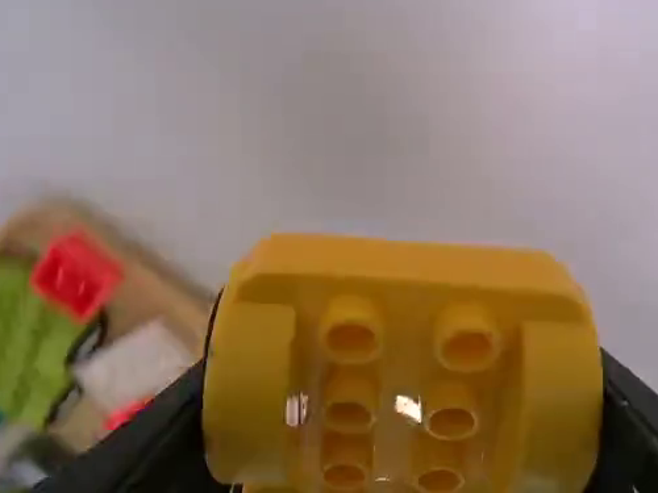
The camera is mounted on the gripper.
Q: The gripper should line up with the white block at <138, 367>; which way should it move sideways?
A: Left
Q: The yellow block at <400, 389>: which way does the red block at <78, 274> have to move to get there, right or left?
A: Right
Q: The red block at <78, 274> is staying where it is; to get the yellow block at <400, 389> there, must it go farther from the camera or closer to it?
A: Farther
